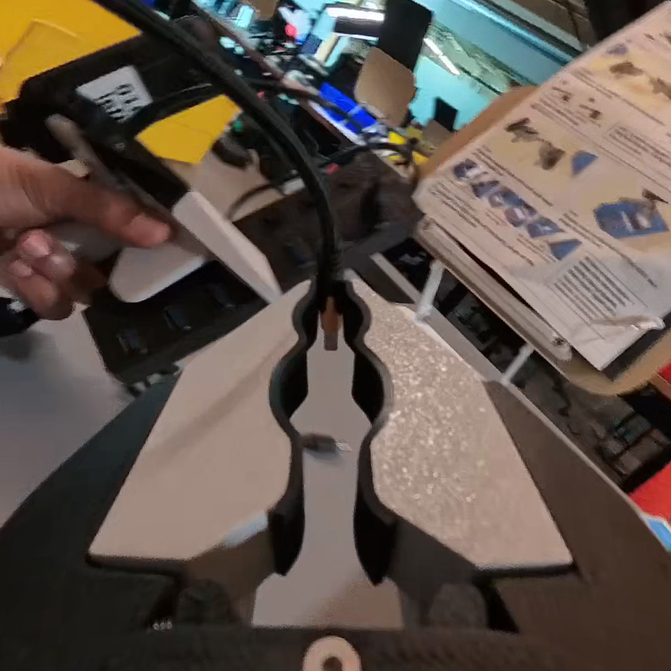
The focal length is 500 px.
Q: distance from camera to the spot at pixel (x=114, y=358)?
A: 22.9 centimetres
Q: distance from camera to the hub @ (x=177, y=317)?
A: 23.5 centimetres
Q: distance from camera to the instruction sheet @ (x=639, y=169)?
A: 52.5 centimetres
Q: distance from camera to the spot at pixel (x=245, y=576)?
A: 7.1 centimetres
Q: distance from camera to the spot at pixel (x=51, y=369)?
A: 28.3 centimetres
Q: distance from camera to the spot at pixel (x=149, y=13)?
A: 9.0 centimetres
